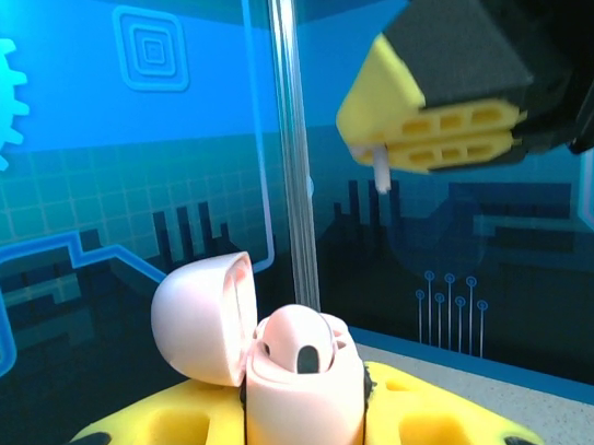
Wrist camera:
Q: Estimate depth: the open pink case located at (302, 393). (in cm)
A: 6.2
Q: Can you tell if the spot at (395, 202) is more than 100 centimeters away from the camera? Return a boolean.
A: false
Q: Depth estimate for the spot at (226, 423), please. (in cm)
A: 6.3
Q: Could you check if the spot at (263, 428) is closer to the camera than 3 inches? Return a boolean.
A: true
